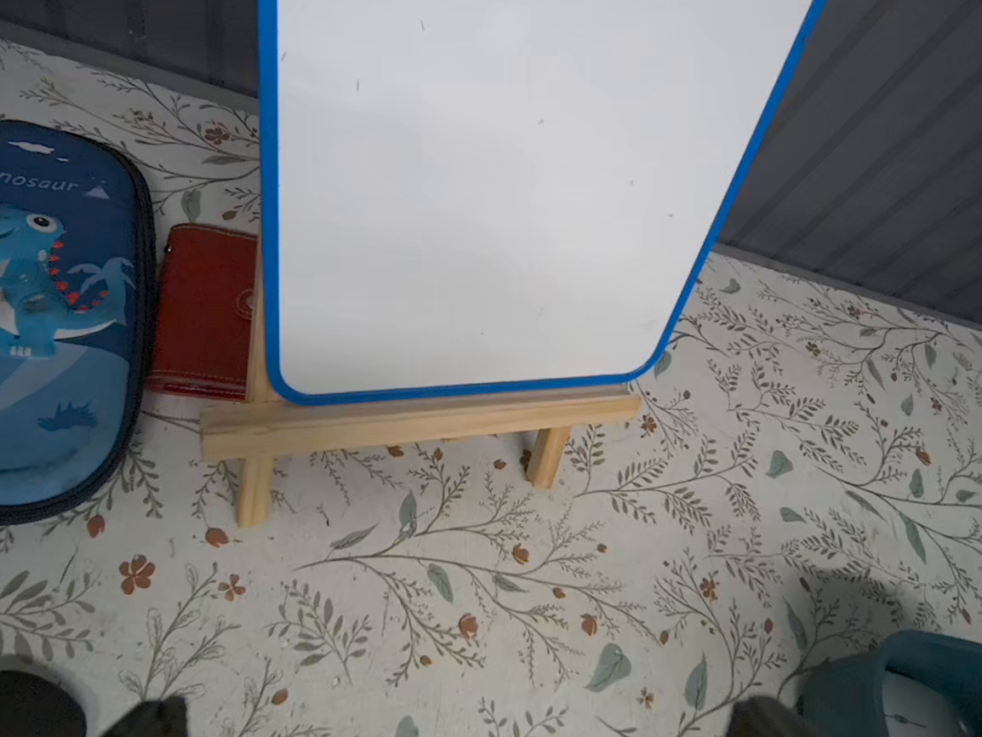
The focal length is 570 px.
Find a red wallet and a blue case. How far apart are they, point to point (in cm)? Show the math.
Red wallet: pixel (202, 330), depth ≈ 33.0 cm
Blue case: pixel (20, 334), depth ≈ 28.0 cm
Gap across the image ≈ 6.8 cm
Depth gap = 33.0 − 28.0 = 5.0 cm
Total distance = √(gap across the image² + depth gap²) = √(6.8² + 5.0²) = 8.4 cm
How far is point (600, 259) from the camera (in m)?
0.268
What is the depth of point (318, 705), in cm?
28.3
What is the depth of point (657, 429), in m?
0.429
